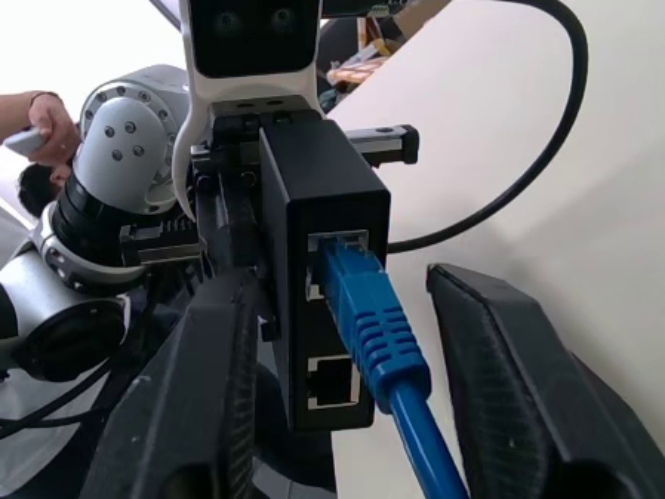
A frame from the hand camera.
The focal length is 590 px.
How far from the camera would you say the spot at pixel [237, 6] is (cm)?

15.4 cm.

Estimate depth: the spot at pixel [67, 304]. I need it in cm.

31.0 cm.

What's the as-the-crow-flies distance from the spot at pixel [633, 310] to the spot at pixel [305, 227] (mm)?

167 mm.

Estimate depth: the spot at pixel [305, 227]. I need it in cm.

12.0 cm.

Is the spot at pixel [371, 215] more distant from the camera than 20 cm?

Nope.

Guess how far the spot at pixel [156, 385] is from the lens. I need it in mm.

66 mm.

